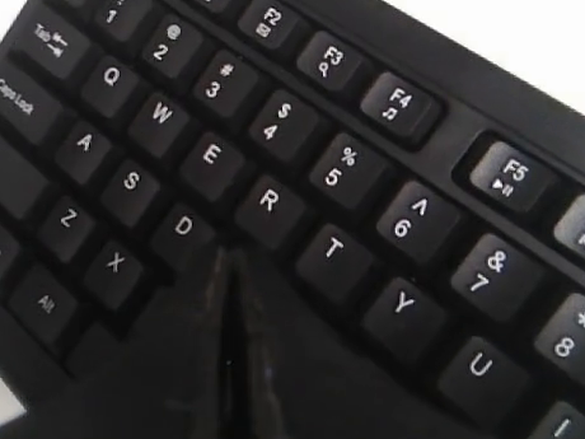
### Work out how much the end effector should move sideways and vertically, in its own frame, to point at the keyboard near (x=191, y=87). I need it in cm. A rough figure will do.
It's 1cm to the left and 3cm up in the gripper's frame.

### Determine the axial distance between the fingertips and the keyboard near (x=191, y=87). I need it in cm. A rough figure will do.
The keyboard near (x=191, y=87): 6cm.

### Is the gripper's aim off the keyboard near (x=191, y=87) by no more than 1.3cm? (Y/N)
N.

